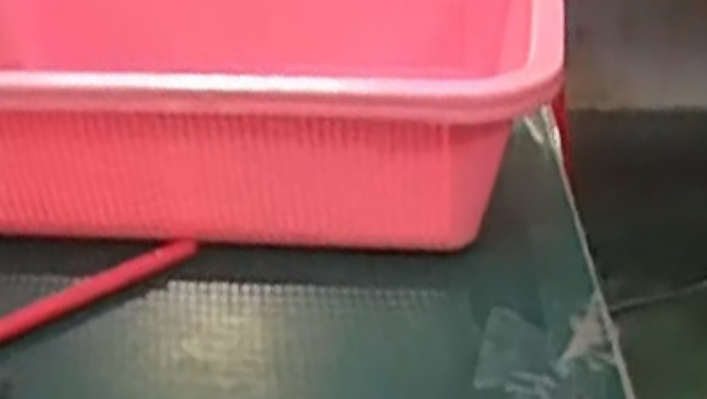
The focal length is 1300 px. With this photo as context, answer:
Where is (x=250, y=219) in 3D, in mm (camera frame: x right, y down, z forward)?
(-40, 8, 508)

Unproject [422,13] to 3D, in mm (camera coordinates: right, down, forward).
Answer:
(33, -88, 621)

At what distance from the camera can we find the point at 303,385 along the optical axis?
44.8cm

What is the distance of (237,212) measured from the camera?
50.6 cm

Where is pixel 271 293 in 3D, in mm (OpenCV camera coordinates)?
(-31, 35, 492)

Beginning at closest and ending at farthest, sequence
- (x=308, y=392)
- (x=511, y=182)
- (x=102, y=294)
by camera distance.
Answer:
(x=308, y=392) → (x=102, y=294) → (x=511, y=182)

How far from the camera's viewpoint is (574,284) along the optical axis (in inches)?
19.44

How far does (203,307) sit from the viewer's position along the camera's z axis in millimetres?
492

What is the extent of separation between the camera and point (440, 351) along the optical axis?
0.47 metres

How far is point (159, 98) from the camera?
1.491 feet

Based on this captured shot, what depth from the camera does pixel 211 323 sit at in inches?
19.02

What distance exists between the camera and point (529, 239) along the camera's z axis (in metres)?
0.52

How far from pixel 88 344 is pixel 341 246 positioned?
10.6 cm

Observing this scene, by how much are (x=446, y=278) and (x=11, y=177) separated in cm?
17.5

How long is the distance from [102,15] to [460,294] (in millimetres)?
256

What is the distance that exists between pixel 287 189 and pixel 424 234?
0.06 metres

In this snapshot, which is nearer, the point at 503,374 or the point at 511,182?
the point at 503,374

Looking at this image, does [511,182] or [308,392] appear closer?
[308,392]

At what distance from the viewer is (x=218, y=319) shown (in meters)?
0.48

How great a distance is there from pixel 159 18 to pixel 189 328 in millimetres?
214

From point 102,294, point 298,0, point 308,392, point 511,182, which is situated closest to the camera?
point 308,392

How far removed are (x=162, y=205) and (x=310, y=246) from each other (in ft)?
0.20

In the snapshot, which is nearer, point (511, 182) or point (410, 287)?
point (410, 287)
